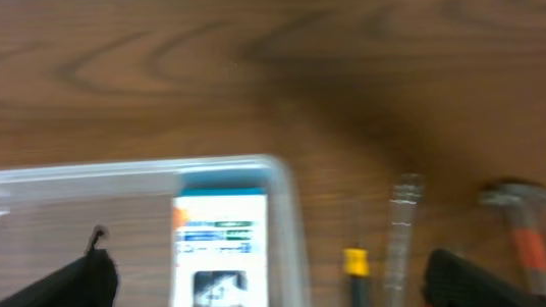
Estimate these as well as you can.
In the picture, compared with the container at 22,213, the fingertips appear lower.
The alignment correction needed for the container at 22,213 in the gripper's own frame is 9.3 inches to the left and 4.3 inches down.
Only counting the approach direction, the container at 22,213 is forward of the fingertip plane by 7.5 inches.
